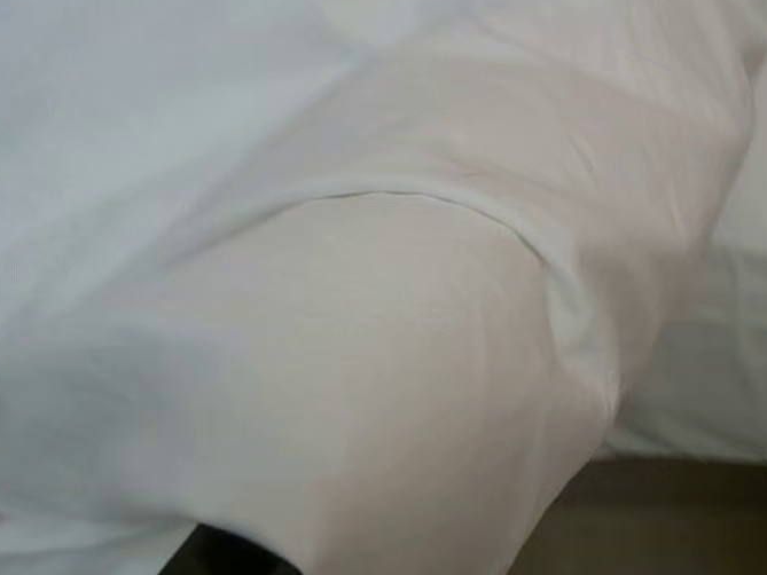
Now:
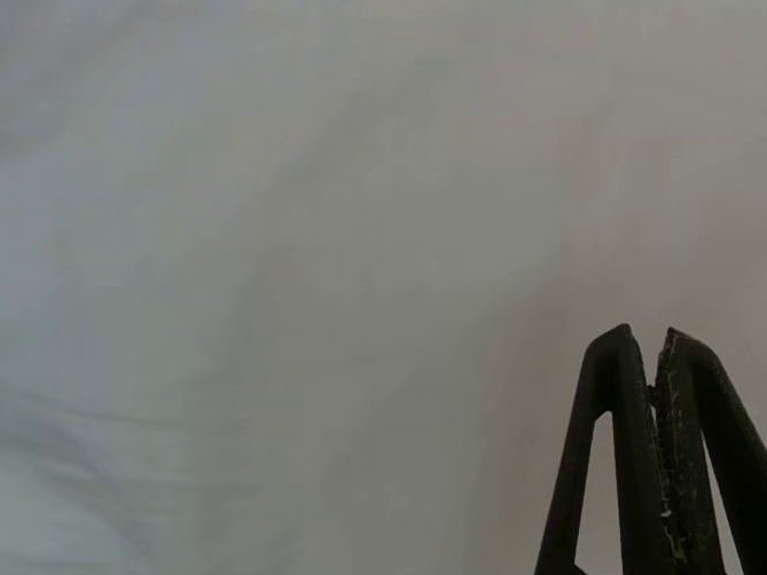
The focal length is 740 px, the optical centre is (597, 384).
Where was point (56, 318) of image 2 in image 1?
out of view
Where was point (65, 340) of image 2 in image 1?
out of view
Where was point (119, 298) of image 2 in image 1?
out of view
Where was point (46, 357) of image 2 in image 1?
out of view
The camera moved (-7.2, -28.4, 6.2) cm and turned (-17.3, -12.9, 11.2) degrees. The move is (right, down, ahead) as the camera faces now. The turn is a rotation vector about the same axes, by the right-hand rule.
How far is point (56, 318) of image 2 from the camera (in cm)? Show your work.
Match in image 1: out of view, so can't triangulate
Depth ≈ 23.0 cm
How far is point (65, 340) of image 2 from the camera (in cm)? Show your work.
Match in image 1: out of view, so can't triangulate
Depth ≈ 23.0 cm
